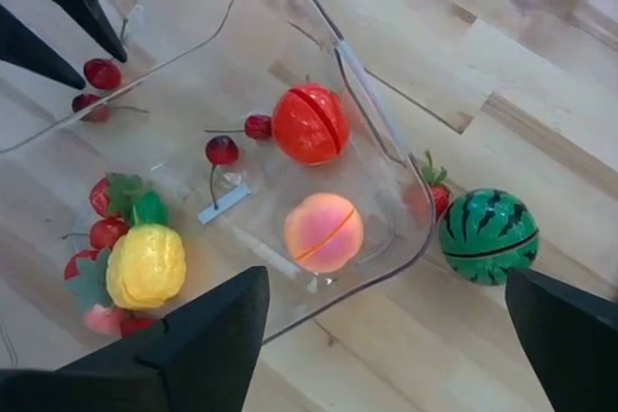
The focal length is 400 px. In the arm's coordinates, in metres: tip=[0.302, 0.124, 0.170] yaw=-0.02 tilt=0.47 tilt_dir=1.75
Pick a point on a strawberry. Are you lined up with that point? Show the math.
Strawberry: pixel (427, 192)
Where the gripper would land: (400, 265)
Offset right in the image: about 0.020 m
Offset up in the image: about 0.054 m
Image right, in the arm's axes = (cos(yaw), sin(yaw)) = (cos(-0.02), sin(-0.02)) = (1.000, -0.020)
Image up, in the arm's axes = (-sin(yaw), cos(yaw)) = (0.020, 1.000)
Move = offset right * image right + offset up * image up = 0.020 * (1.000, -0.020) + 0.054 * (0.020, 1.000) = (0.021, 0.054) m
Target = tip + move = (0.302, 0.124) + (0.021, 0.054) = (0.323, 0.178) m
Length of the move = sqrt(0.021^2 + 0.054^2) = 0.058 m
Lined up (within 0.02 m)? 0.058 >= 0.02, so no
